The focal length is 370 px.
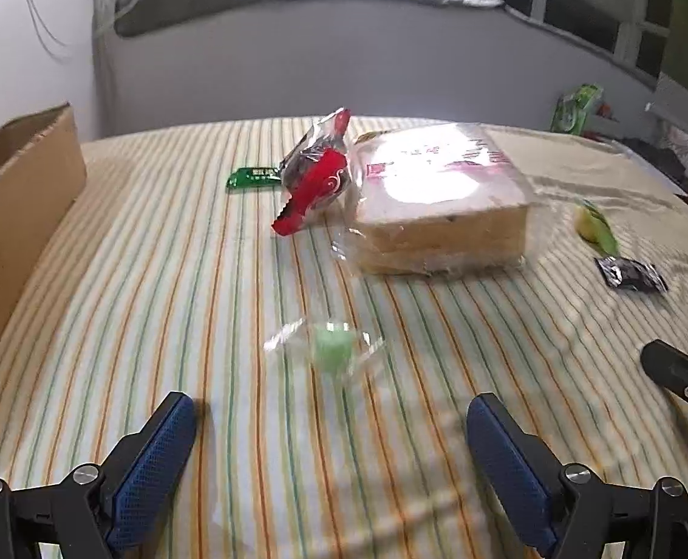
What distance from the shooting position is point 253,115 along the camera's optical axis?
2.330 feet

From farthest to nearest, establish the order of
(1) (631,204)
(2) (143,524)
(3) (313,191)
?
(1) (631,204), (3) (313,191), (2) (143,524)

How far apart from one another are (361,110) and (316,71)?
5.27 inches

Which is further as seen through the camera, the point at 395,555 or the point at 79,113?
the point at 79,113

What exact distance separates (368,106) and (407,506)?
0.791m

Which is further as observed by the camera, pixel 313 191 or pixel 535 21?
pixel 535 21

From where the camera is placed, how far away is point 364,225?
6.08 inches

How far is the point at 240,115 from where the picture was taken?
2.304 ft

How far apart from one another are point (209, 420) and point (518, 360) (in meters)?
0.116

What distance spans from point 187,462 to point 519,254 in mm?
156

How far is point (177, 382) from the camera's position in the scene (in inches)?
4.55

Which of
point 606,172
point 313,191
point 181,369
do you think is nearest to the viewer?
point 181,369

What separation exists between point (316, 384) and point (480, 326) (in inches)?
2.85

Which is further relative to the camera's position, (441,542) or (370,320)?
(370,320)

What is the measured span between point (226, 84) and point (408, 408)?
735 mm

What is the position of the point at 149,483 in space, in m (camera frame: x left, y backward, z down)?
(0.047, -0.072, 0.049)

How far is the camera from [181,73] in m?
0.610

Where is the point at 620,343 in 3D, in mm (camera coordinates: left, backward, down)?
(-135, -143, 29)

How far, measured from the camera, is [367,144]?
0.683 ft

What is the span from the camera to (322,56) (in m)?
0.658

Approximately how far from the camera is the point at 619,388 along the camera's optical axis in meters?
0.123

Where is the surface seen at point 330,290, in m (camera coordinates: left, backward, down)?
(0.006, -0.157, 0.005)

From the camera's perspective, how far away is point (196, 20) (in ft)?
1.801
